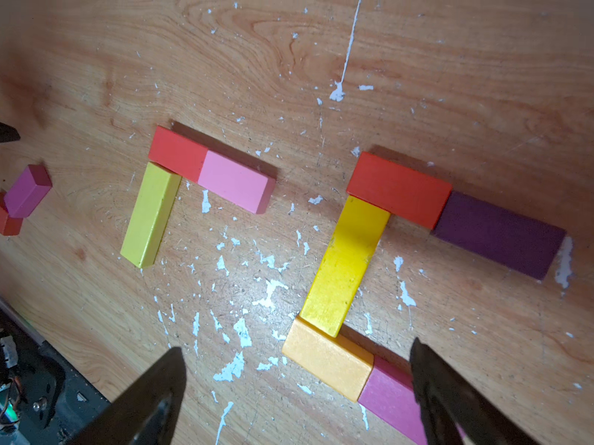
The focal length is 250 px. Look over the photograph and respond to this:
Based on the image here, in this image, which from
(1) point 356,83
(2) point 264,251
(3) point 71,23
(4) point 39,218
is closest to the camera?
(1) point 356,83

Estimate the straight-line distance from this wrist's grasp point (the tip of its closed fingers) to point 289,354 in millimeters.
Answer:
101

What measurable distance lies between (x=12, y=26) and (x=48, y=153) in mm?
173

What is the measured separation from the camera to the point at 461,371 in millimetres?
165

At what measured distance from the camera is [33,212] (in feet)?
1.01

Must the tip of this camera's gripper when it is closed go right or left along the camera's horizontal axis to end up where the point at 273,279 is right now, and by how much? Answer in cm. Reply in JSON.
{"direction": "left", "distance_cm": 2.0}

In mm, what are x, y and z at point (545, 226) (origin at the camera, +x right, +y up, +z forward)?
(137, -2, 137)

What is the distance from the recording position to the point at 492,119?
0.16 meters

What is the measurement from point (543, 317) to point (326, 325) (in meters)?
0.13

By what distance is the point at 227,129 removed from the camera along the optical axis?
0.22 metres

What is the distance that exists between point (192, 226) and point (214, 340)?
0.322 feet

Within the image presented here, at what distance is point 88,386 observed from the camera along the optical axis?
0.28 meters

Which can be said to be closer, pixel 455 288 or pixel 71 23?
pixel 455 288

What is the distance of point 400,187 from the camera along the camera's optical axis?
0.16 m

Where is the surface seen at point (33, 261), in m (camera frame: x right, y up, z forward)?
(-0.324, -0.044, 0.309)

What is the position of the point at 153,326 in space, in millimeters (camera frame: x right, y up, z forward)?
(-141, -95, 249)

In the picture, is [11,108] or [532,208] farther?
[11,108]

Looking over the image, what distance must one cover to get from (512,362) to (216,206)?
0.24 meters

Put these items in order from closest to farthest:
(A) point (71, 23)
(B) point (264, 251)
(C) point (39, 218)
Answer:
(B) point (264, 251) < (A) point (71, 23) < (C) point (39, 218)

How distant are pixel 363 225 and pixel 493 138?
0.10 metres

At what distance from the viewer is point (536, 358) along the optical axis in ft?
0.50

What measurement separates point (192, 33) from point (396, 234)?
0.800ft

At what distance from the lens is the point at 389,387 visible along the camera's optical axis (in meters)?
0.17

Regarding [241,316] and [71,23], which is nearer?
[241,316]

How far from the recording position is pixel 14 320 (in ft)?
1.07

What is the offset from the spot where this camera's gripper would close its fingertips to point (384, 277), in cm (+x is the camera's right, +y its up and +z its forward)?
(6.1, 1.3, 8.2)

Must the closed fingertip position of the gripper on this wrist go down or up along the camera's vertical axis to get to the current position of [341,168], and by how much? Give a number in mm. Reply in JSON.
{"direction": "up", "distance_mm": 86}
